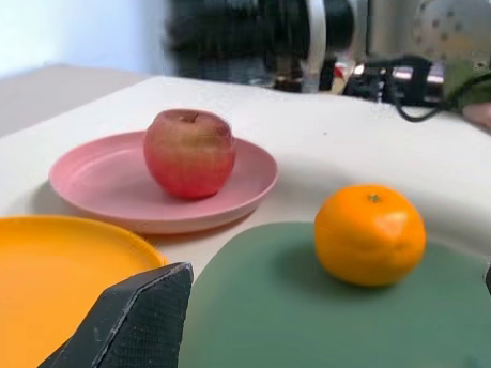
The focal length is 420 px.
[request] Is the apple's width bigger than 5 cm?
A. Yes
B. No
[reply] A
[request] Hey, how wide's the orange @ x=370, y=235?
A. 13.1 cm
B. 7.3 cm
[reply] B
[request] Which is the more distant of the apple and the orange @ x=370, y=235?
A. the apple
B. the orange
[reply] A
